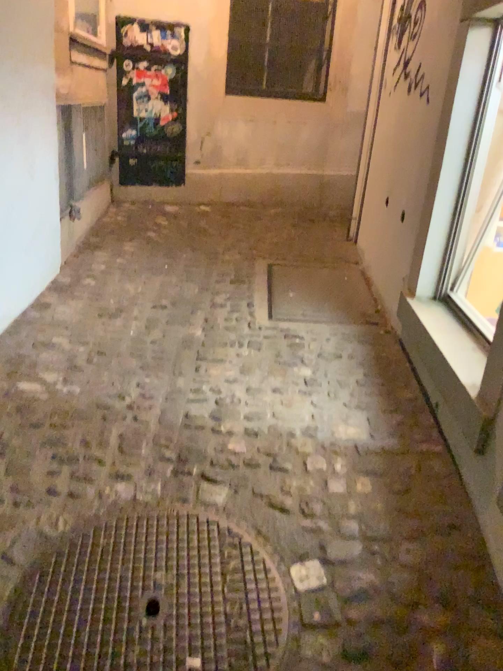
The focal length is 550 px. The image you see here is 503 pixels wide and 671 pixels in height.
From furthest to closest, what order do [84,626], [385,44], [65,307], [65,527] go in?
1. [385,44]
2. [65,307]
3. [65,527]
4. [84,626]

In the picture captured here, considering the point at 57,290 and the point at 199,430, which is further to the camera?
the point at 57,290

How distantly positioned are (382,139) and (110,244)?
1.97m

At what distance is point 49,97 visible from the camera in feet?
9.18

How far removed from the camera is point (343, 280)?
359cm

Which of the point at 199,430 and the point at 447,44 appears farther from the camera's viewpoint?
the point at 447,44

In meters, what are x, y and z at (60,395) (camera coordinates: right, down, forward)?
(-0.75, 0.27, 2.19)

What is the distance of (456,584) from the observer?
148 cm

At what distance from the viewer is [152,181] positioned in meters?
4.77

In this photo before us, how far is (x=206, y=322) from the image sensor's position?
9.54 ft

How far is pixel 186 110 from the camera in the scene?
4680mm

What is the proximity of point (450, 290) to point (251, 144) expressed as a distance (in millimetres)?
3047

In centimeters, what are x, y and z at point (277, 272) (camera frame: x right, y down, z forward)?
(18, -37, 365)

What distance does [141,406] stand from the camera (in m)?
2.19

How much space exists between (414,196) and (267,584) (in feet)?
6.46

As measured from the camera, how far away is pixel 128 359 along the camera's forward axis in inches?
98.7

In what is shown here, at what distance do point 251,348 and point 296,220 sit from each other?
258 cm

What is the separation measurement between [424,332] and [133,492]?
130cm

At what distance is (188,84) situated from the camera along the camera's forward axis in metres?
4.61

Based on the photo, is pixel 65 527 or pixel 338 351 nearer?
pixel 65 527

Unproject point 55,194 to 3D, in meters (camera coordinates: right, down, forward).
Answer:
(-1.06, -0.73, 3.00)

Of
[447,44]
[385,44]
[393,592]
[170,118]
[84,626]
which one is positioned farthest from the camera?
[170,118]

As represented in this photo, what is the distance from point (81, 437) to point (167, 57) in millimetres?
3567
